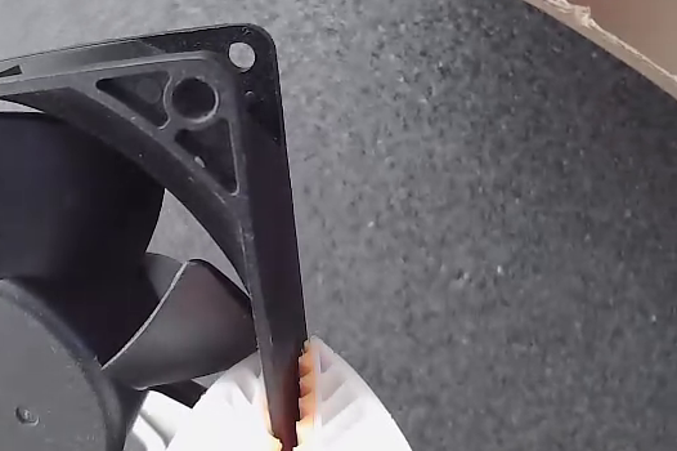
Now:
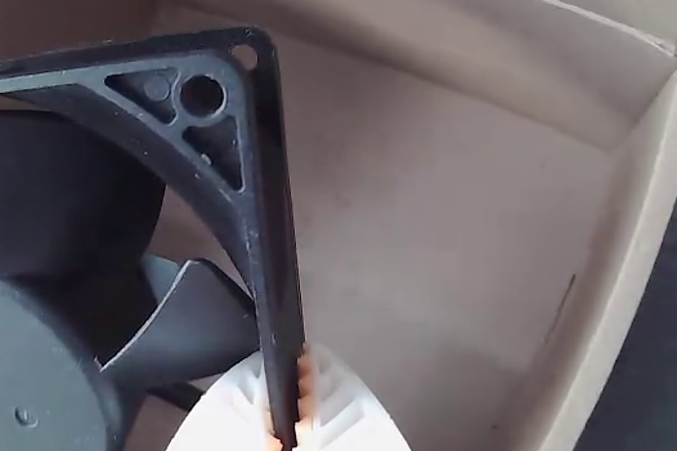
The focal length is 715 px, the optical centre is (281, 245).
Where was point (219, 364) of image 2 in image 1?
moved
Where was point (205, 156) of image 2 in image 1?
moved
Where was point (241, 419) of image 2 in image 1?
moved
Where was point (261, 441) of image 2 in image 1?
moved
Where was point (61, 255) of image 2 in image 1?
moved
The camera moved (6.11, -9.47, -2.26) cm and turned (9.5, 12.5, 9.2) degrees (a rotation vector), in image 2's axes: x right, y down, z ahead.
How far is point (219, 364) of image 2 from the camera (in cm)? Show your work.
In image 1: it moved, so can't triangulate
Depth by eye ≈ 13.5 cm
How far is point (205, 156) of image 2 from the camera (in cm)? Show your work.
In image 1: it moved, so can't triangulate
Depth by eye ≈ 10.7 cm
